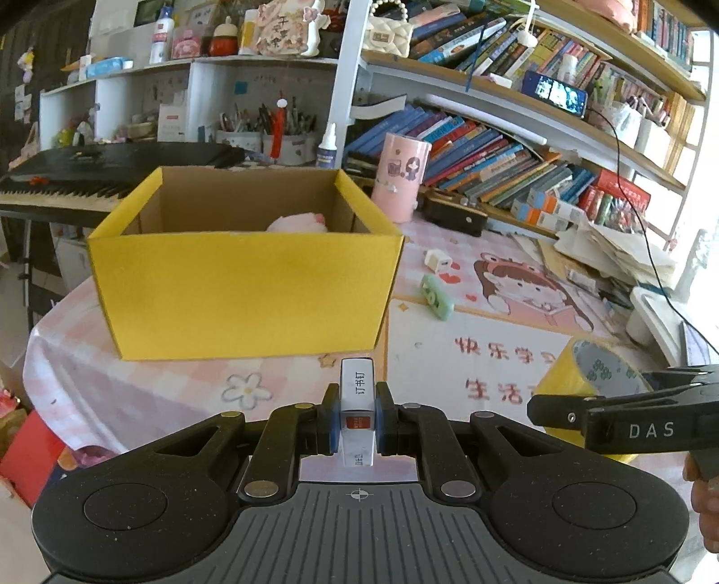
the surface at column 253, row 132 camera range:
0.77 m
the surface at column 480, row 70 z distance from camera:
0.58 m
the surface at column 509, row 223 depth estimate:
0.70 m
